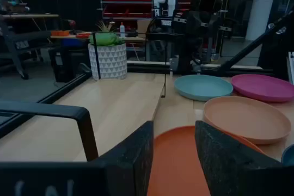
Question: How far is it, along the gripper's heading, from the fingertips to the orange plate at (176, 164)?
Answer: 14.4cm

